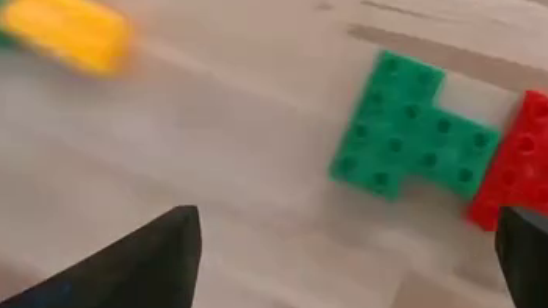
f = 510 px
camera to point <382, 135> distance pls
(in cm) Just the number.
22.7
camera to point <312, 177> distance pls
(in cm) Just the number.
25.4
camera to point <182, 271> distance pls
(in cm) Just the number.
9.6
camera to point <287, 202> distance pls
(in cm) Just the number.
25.7
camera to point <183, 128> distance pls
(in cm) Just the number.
27.4
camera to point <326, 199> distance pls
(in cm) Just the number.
25.2
